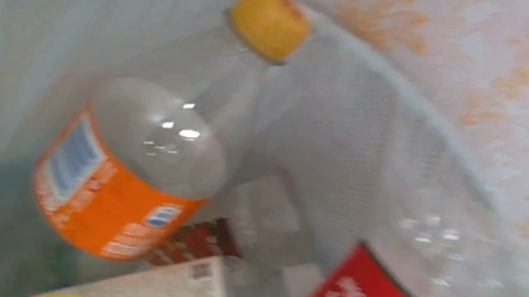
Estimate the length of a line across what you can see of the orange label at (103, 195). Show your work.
Real size ≈ 6.2 cm
Opposite edges: (48, 151), (161, 241)
Size in the image = sqrt((161 - 48)^2 + (241 - 151)^2) = 144 px
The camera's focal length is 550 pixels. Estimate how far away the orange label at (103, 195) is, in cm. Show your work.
Distance from the camera = focal length * real size / size in the image = 550 * 6.2 / 144 = 23.7 cm
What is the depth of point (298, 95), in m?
0.26
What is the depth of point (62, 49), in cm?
21.7
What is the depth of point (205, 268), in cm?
23.8
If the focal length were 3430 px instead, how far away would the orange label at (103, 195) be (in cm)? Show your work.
Distance from the camera = focal length * real size / size in the image = 3430 * 6.2 / 144 = 147.7 cm
